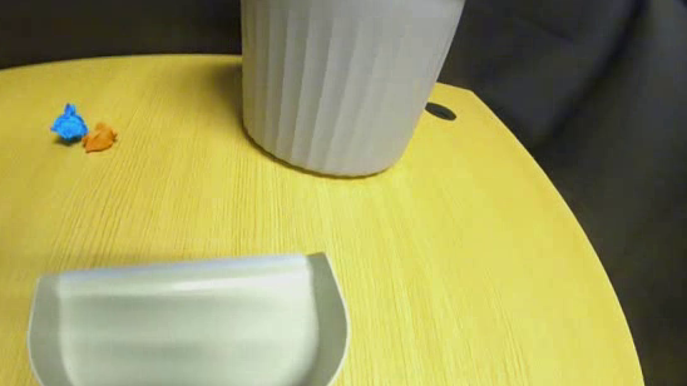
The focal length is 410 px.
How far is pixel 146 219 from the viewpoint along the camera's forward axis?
0.960 feet

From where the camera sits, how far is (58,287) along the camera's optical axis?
205mm

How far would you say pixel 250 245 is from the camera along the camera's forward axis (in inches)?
11.70

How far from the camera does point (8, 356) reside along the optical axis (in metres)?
0.17

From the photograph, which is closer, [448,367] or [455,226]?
[448,367]

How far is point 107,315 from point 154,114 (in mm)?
295

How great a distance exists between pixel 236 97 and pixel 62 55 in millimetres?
324

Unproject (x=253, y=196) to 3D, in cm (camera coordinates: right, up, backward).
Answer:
(-7.7, -0.3, -34.3)

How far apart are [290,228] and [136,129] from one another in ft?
0.72

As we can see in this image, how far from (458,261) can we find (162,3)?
1.692 ft

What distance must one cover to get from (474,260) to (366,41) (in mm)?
221

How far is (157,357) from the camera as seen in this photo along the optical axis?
0.20m

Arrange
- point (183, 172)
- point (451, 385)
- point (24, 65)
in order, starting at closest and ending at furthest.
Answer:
point (451, 385)
point (183, 172)
point (24, 65)

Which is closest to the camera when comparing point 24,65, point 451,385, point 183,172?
point 451,385

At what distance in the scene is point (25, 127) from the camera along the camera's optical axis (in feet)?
1.19

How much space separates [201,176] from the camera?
1.147 ft

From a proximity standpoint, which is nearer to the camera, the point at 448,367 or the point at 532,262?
the point at 448,367

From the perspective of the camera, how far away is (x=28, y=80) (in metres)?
0.46

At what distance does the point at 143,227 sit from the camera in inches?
11.26

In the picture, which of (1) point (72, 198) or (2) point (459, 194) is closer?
(1) point (72, 198)

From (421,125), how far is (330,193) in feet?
0.73

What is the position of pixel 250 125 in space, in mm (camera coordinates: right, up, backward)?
(-89, 78, -397)

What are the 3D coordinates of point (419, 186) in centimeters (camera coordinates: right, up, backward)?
(8.0, 1.1, -41.5)
